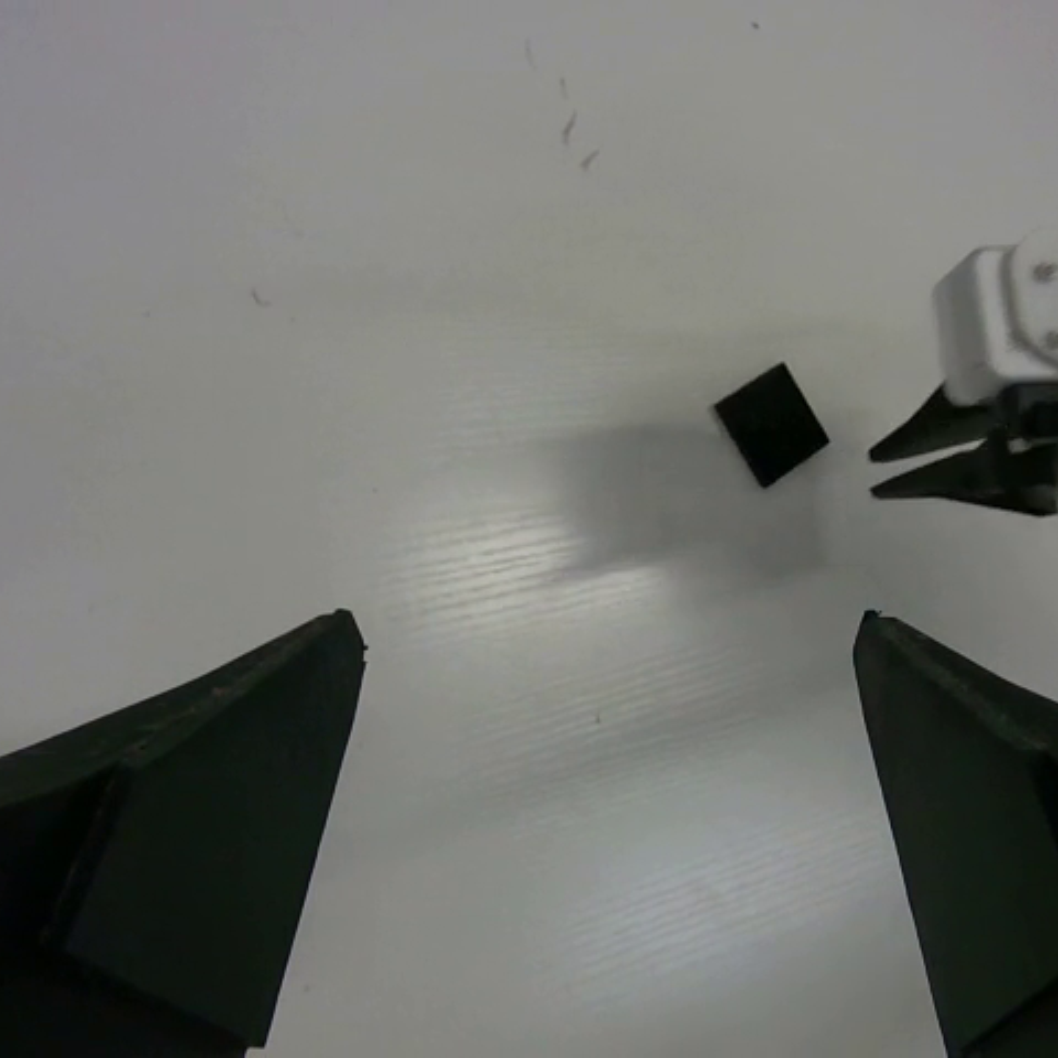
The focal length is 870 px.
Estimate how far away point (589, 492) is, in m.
0.387
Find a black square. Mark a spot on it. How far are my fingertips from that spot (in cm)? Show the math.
Where the fingertips would meet: pixel (604, 637), depth ~ 14.9 cm
Black square: pixel (770, 424), depth ~ 43.0 cm
Forward = object depth - fingertip depth = 43.0 - 14.9 = 28.1 cm
Right of the fingertips ~ 7.0 cm
Down from the fingertips ~ -7.1 cm
Total distance = sqrt(forward**2 + right**2 + down**2) = sqrt(28.1**2 + 7.0**2 + (-7.1)**2) = 29.8 cm
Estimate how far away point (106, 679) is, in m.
0.301
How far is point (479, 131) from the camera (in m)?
0.388
